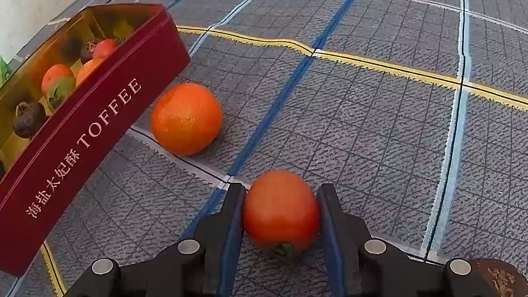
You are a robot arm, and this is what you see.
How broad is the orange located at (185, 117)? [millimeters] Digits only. 39
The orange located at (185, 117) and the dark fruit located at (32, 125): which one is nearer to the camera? orange
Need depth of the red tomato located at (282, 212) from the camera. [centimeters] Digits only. 10
